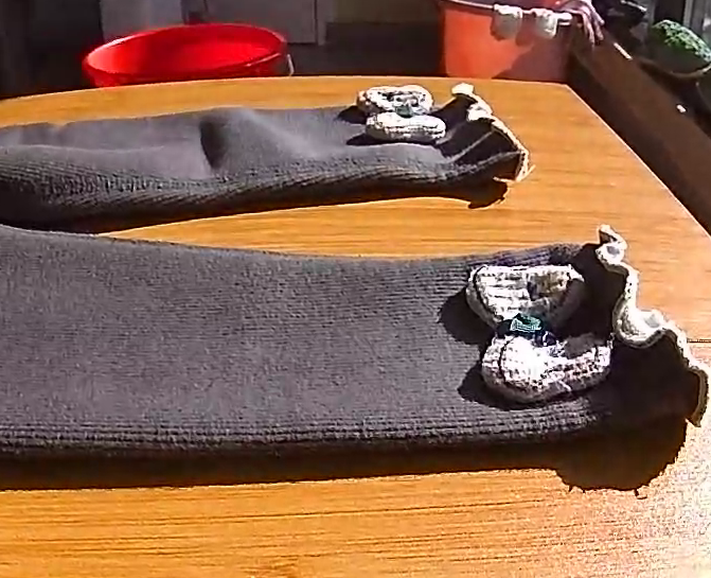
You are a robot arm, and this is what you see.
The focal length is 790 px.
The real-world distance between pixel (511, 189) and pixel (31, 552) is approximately 23.8 cm.
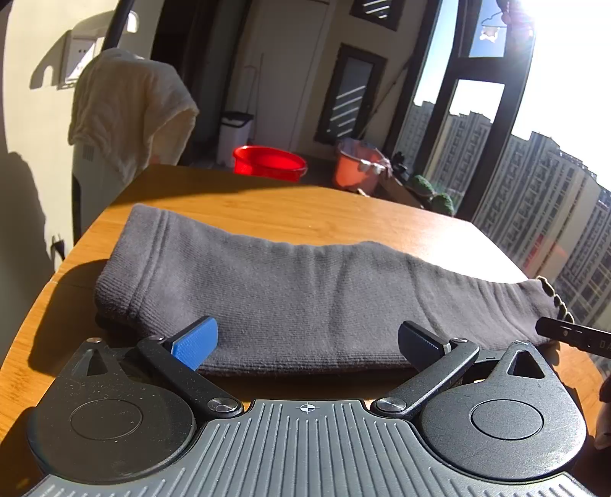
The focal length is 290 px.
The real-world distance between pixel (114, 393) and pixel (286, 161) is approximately 136.0 cm.
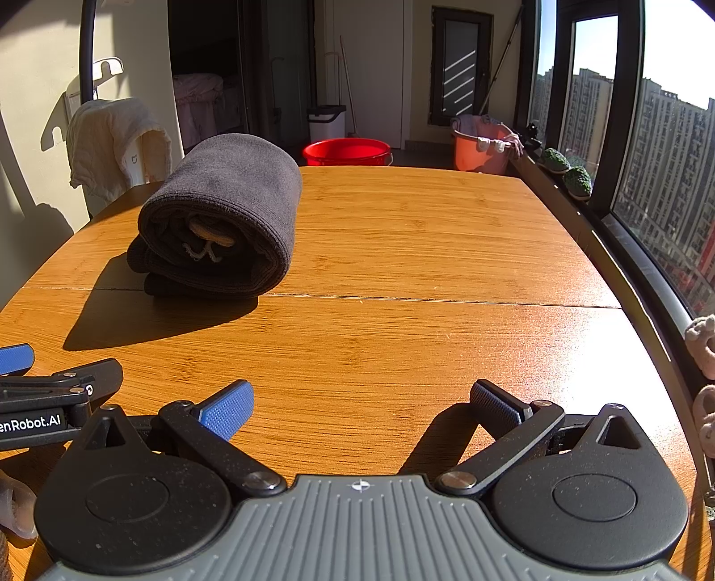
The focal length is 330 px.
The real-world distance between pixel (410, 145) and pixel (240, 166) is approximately 236.6 cm.
